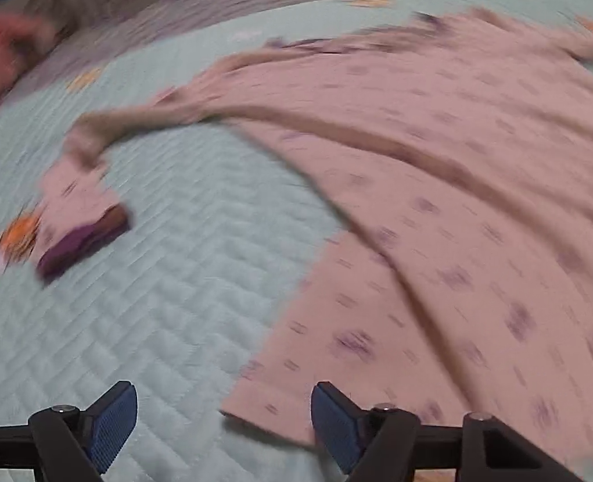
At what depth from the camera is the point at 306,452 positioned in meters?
0.159

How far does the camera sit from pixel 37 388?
0.673ft

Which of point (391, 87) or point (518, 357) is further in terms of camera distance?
point (391, 87)

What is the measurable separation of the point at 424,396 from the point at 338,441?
0.235 ft

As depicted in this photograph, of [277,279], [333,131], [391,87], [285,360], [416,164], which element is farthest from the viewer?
[391,87]

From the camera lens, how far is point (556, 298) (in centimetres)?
18.3

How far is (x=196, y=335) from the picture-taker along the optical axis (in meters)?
0.217

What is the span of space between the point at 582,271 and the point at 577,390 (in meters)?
0.070

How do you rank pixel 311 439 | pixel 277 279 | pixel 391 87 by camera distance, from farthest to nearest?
pixel 391 87, pixel 277 279, pixel 311 439

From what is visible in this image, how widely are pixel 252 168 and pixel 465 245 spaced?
0.175 m

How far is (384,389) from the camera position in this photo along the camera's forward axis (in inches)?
6.76

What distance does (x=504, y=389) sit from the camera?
0.158m

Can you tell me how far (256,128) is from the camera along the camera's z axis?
1.207ft

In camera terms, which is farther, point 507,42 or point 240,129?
point 507,42

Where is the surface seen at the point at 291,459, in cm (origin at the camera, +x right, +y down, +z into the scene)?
(0.0, 8.7, 15.8)

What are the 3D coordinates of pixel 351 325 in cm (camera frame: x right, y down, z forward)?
(2.6, 3.9, 19.9)

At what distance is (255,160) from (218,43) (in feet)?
1.443

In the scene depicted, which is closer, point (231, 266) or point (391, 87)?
point (231, 266)

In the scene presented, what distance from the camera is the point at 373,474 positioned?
0.070m

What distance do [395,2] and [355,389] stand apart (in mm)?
735

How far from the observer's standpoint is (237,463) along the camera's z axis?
6.28 inches

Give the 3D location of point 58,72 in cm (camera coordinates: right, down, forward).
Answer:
(-57.2, -44.1, 90.7)

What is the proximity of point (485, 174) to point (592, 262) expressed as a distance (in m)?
0.093
